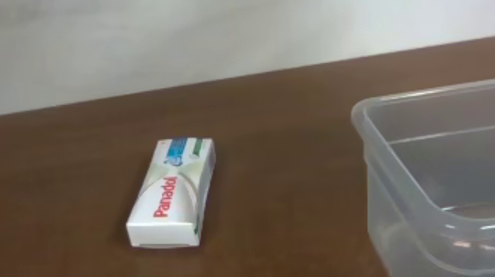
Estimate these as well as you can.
If every pixel's x were replaced by width minus x, which side would the white Panadol box near (164, 225) land on, right or left?
right
Which way must the camera pan, right or left, for the white Panadol box near (164, 225) to leave the frame without ever passing the middle?
right
